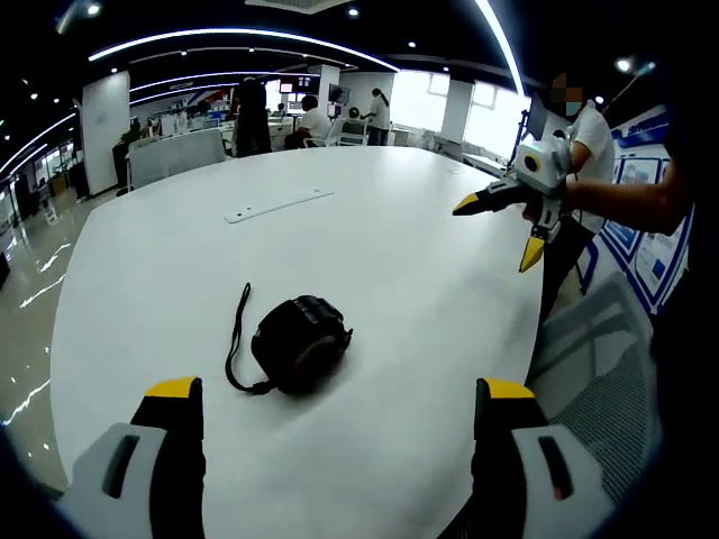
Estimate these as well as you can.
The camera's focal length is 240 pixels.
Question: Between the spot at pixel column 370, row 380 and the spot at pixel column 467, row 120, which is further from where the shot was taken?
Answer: The spot at pixel column 467, row 120.

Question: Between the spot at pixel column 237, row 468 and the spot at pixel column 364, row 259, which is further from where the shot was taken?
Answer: The spot at pixel column 364, row 259.

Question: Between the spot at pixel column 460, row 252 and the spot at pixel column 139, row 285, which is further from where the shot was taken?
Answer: The spot at pixel column 460, row 252.

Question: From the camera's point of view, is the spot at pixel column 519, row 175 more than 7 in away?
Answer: yes

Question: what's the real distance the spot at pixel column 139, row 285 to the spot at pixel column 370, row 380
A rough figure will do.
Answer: It's about 16 in.

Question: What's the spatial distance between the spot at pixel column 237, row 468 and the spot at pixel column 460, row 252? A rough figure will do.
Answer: 21 in

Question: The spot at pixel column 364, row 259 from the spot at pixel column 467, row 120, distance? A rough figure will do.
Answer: About 206 in apart.

